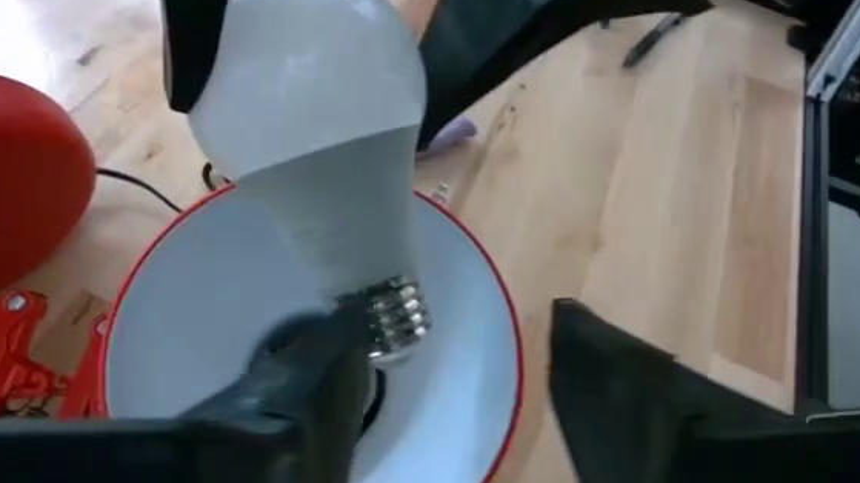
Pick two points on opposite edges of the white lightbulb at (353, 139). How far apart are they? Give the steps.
Physical span ≈ 5.0 cm
Edge pixels: (268, 210), (424, 82)
Apparent span = √((424 − 268)² + (210 − 82)²) = 202 px
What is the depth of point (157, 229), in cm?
30.6
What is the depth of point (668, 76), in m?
0.440
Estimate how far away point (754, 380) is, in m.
0.313
